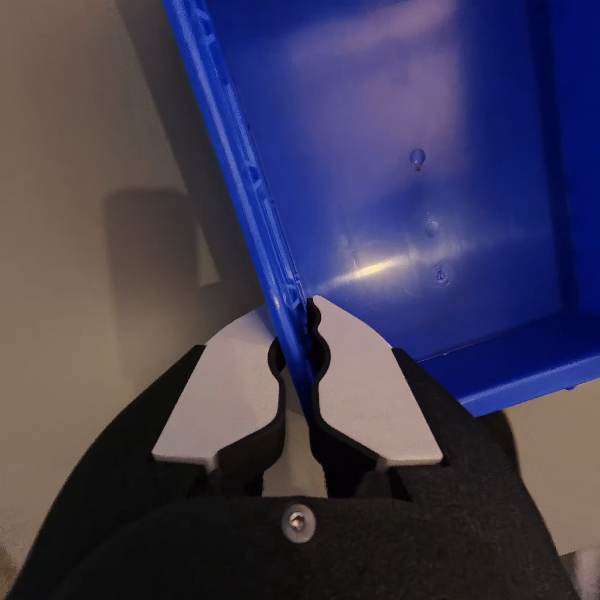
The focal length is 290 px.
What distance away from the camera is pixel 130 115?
0.568ft

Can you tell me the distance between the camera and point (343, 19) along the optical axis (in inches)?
6.33

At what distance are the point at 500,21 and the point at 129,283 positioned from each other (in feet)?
0.84

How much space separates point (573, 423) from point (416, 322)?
0.17m

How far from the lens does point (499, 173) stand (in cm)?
17.9

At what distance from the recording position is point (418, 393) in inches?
3.07

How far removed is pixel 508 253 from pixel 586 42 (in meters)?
0.11

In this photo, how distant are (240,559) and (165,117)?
8.10 inches

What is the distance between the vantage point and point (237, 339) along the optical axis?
98 mm

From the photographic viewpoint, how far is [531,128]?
0.18m

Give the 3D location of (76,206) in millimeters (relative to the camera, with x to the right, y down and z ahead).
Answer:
(-131, -54, 177)

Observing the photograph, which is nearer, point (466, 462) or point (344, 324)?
point (466, 462)

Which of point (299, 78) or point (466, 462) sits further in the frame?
point (299, 78)

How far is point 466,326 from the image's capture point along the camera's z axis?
0.19m

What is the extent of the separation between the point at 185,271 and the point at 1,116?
0.12 metres

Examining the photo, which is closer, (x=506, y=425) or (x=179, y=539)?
(x=179, y=539)

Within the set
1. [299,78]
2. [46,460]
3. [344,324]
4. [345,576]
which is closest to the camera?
[345,576]

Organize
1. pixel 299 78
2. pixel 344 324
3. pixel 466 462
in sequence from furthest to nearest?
pixel 299 78
pixel 344 324
pixel 466 462

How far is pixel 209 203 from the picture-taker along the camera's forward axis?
182 mm

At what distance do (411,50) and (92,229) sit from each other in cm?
20.6

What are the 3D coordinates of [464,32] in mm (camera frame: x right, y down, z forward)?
(89, -142, 167)

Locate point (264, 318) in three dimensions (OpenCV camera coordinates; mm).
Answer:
(-13, 8, 110)

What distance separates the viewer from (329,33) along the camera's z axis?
6.34 inches
